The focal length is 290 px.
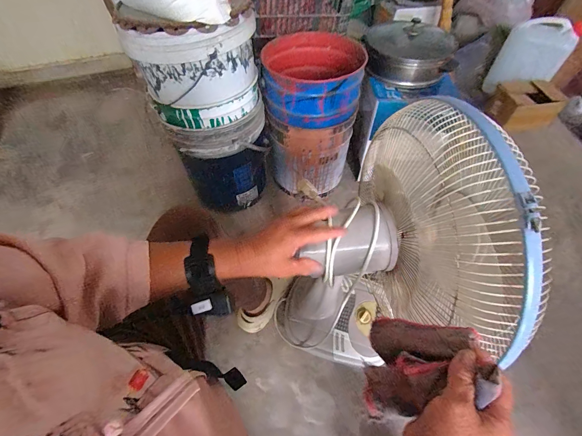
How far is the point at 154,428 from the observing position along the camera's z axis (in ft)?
0.649

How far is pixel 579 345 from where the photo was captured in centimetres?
75.5

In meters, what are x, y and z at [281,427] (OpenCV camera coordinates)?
(-0.023, 0.489, 0.677)

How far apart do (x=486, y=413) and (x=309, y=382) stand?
562 millimetres

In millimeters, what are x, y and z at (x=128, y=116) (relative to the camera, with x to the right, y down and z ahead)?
(-738, -460, 1320)

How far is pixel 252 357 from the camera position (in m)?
0.767

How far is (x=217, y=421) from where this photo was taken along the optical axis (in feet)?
1.148

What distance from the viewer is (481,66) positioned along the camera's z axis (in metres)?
1.414

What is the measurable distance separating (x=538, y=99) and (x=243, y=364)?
1586 millimetres

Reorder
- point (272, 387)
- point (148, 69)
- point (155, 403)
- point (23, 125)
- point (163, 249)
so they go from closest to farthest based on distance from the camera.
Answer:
point (155, 403)
point (163, 249)
point (148, 69)
point (272, 387)
point (23, 125)

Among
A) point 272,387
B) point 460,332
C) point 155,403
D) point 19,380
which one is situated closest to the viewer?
point 19,380

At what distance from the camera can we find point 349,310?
2.526 feet

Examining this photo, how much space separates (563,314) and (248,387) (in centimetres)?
86.9

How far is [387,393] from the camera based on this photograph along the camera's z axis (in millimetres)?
309

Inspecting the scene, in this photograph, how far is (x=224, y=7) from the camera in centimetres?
57.1

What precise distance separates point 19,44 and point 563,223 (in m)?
2.213

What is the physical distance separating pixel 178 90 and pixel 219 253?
19.21 inches

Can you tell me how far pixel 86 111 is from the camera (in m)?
1.326

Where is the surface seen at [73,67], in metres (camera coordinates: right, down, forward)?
(-1.123, -0.774, 1.495)

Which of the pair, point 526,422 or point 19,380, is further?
point 526,422

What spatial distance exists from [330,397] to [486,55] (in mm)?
1618

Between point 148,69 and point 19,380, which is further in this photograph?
point 148,69

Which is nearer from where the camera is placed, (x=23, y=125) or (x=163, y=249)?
(x=163, y=249)
